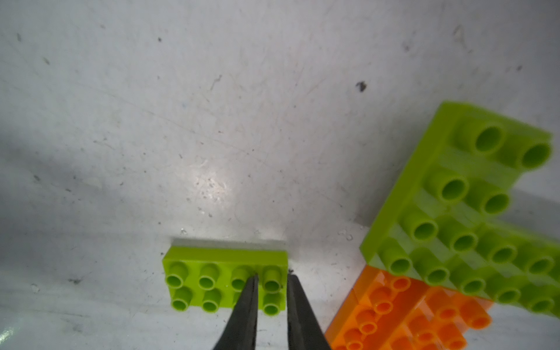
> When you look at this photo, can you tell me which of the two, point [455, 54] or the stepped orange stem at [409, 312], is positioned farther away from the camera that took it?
stepped orange stem at [409, 312]
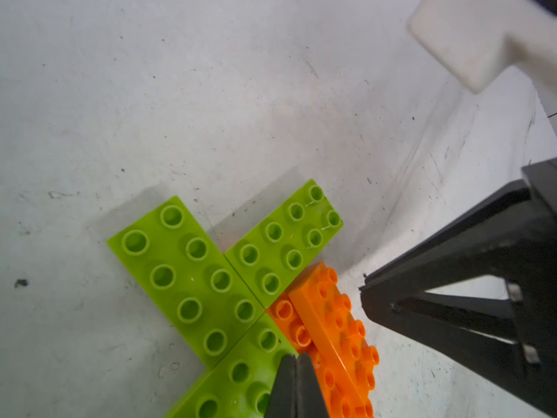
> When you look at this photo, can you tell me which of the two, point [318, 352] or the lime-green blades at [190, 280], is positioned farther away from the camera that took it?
point [318, 352]
